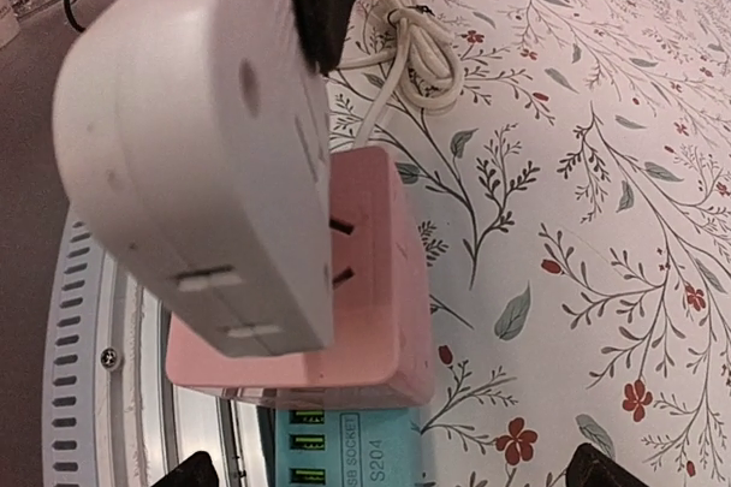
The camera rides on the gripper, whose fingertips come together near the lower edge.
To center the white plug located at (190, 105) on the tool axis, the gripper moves one inch to the left and three inches up.
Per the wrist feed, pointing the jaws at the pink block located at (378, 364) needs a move up.
